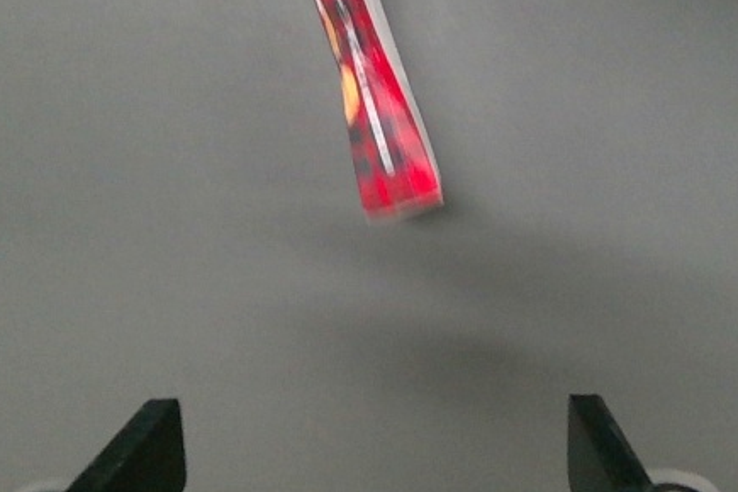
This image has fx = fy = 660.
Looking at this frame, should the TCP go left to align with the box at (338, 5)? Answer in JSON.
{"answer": true}
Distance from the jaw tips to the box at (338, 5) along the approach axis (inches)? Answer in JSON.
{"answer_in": 7.1}
